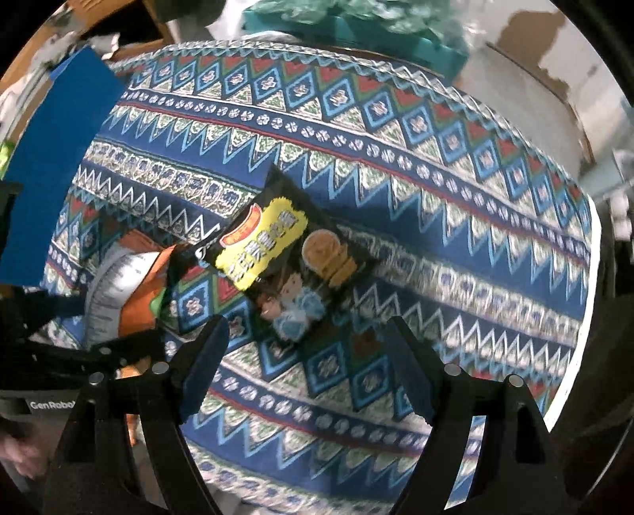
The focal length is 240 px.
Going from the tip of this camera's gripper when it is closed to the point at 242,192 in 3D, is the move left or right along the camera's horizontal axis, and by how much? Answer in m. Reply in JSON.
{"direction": "left", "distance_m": 0.051}

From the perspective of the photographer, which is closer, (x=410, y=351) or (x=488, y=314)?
(x=410, y=351)

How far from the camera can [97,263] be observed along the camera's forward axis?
172 millimetres

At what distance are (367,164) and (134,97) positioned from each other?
290 mm

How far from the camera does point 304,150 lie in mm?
183

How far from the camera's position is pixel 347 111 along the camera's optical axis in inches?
7.33

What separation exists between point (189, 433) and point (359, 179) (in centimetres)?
25.1

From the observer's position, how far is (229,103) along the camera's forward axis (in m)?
0.197

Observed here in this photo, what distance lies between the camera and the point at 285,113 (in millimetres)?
191

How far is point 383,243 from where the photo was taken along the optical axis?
0.558 feet

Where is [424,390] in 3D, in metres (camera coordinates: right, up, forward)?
(0.037, -0.043, 0.063)

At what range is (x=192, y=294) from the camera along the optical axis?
0.550ft

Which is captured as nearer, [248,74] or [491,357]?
[491,357]

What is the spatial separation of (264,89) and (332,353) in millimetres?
239

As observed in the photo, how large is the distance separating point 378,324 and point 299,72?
0.240m

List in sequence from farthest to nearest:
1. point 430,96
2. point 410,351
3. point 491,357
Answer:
point 430,96, point 491,357, point 410,351

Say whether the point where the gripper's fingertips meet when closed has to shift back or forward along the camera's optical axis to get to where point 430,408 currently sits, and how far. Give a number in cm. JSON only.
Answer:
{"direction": "back", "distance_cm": 7.4}

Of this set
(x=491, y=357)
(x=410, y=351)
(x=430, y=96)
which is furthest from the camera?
(x=430, y=96)

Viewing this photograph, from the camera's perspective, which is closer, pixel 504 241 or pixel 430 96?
pixel 504 241

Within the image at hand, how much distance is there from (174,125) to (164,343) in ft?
0.675

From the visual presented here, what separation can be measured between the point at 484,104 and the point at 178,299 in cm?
33.9

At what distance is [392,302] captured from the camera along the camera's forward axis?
16.2 centimetres

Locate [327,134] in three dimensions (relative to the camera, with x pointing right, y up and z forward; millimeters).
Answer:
(17, 100, 185)

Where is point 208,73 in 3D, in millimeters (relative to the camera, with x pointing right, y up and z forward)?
(-111, 207, 203)

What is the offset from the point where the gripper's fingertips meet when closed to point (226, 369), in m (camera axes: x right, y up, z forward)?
(-0.059, -0.045, 0.027)

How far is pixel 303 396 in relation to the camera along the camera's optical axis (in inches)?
5.94

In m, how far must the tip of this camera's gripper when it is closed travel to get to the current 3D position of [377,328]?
0.058
